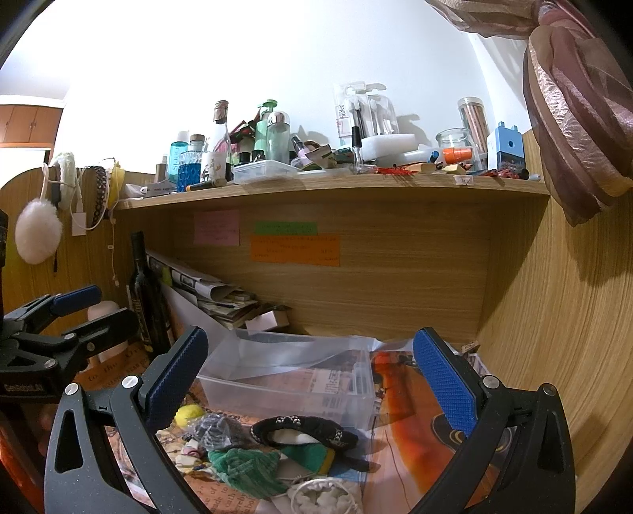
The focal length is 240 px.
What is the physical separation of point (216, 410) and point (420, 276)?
0.452 meters

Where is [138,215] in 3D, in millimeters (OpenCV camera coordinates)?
(-427, -115, 488)

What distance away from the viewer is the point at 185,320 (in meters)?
0.443

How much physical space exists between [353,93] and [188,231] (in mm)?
535

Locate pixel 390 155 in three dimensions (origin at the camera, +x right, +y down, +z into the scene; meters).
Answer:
(0.107, -0.142, 0.294)

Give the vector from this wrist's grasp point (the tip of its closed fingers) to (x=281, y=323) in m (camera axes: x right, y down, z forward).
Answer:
(-0.065, 0.095, 0.381)

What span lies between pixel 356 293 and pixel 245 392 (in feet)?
0.995

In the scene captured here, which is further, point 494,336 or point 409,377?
point 409,377

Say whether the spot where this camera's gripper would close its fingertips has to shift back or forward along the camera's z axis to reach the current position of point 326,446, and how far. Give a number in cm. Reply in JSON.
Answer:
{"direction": "forward", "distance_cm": 9.2}

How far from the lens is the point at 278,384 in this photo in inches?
16.03

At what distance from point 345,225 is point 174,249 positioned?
0.489 meters

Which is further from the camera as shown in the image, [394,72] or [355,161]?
[394,72]

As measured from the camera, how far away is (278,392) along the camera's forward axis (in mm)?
291

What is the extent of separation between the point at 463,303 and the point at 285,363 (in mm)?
392

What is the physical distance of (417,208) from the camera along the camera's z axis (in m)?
0.441

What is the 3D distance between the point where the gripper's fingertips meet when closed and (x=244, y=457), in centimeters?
20.2

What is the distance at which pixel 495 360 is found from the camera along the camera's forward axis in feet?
1.045

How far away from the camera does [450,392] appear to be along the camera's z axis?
7.0 cm

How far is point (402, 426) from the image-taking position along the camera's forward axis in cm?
28.7

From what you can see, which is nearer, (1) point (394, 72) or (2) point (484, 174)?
(2) point (484, 174)

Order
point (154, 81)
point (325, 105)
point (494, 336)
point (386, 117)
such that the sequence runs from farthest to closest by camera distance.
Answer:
point (154, 81)
point (325, 105)
point (386, 117)
point (494, 336)

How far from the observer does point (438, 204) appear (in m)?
0.425

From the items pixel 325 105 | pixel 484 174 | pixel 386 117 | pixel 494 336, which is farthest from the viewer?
pixel 325 105

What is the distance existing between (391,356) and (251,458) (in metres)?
0.389

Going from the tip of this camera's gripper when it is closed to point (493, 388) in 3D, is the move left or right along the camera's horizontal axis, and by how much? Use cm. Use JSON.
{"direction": "right", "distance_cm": 6.0}

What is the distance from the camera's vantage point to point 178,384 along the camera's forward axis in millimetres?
75

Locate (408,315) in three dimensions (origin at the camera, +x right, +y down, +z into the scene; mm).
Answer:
(207, 113, 480)
